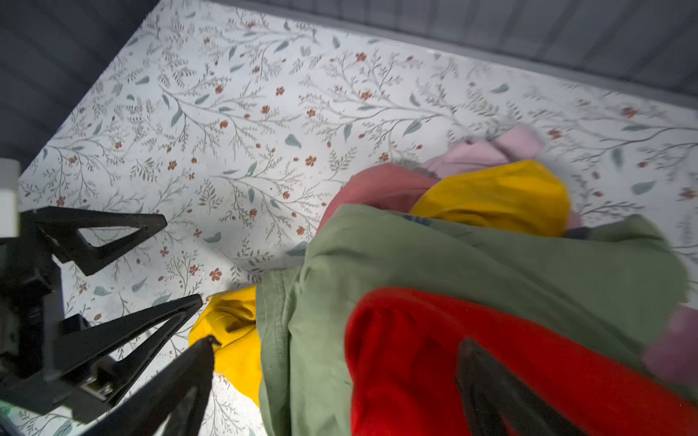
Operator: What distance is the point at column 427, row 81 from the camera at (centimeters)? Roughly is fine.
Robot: Approximately 38 centimetres
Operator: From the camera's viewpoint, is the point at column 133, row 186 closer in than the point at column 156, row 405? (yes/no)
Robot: No
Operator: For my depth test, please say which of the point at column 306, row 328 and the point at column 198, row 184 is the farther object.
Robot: The point at column 198, row 184
